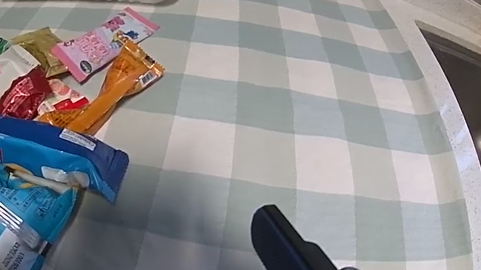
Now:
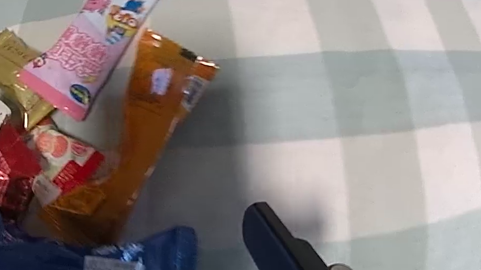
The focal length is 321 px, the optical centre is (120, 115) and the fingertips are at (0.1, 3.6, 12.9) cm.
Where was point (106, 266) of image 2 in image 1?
[74, 135]
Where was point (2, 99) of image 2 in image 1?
[36, 58]
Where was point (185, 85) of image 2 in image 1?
[143, 73]
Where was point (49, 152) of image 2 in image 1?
[56, 91]
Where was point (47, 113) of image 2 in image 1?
[62, 72]
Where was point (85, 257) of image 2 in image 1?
[63, 129]
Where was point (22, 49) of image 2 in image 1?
[57, 38]
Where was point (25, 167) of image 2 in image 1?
[42, 89]
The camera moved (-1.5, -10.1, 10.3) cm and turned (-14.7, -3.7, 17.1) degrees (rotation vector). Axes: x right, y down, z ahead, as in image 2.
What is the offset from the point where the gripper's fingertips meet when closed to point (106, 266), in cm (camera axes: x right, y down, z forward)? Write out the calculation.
Same point in image 1: (74, 135)
Lens distortion: large, but it mostly cancels out here
With the camera's turn undone = (74, 135) rotated by (14.7, 3.7, -17.1) degrees = (90, 63)
Shift in y = 63 − 266 = -203 px
Pixels from centre = 63 − 115 = -52 px
Depth = (focal length × move down − pixels from centre × move ahead) ÷ shift = (321 × (-10.1) − (-52) × 10.3) ÷ (-203) = (-3242.1 − (-535.6)) ÷ (-203) = -2706.5 ÷ (-203) = 13.3 cm
Right of the camera ≈ -0.6 cm
Down from the camera ≈ 6.8 cm
From the fingertips = (right, down, depth) − fingertips = (-0.6, 6.8, 13.3) − (0.1, 3.6, 12.9) = (-0.7, 3.2, 0.4) cm
Would closing now pinch that exact spot? no
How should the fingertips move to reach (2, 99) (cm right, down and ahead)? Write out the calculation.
Same point in image 1: (36, 58)
Lens distortion: small
With the camera's turn undone = (36, 58) rotated by (14.7, 3.7, -17.1) degrees = (26, -3)
Shift in y = -3 − 99 = -102 px
Pixels from centre = -3 − 115 = -118 px
Depth = (focal length × move down − pixels from centre × move ahead) ÷ shift = (321 × (-10.1) − (-118) × 10.3) ÷ (-102) = (-3242.1 − (-1215.4)) ÷ (-102) = -2026.7 ÷ (-102) = 19.9 cm
Right of the camera ≈ -7.6 cm
Down from the camera ≈ -1.1 cm
From the fingertips = (right, down, depth) − fingertips = (-7.6, -1.1, 19.9) − (0.1, 3.6, 12.9) = (-7.7, -4.7, 7.0) cm
Would closing now pinch that exact spot? no
